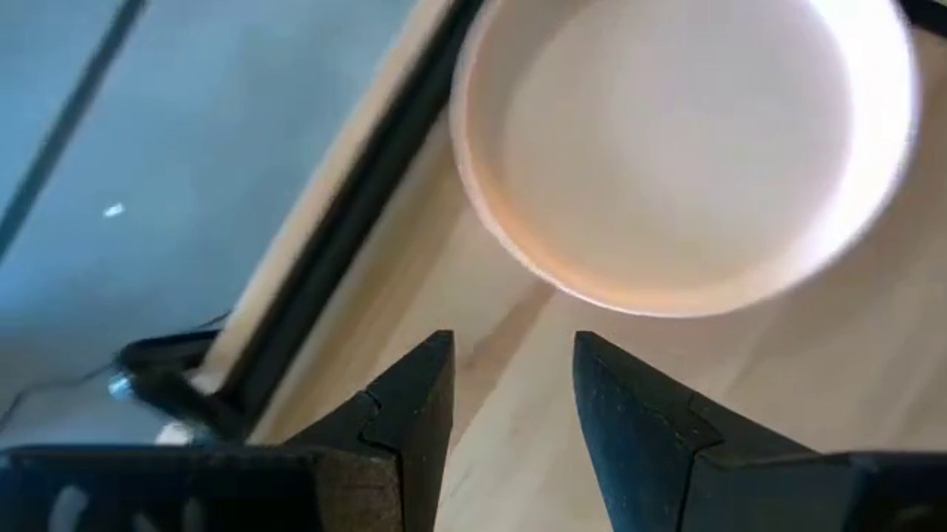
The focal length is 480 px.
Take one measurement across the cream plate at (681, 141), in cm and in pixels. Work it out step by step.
Physical size ≈ 18.5 cm
Edges: (455, 158), (906, 158)
Size in the image = 906 - 455 = 451 px
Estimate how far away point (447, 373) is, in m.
0.089
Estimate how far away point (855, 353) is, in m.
0.206
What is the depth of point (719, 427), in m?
0.064
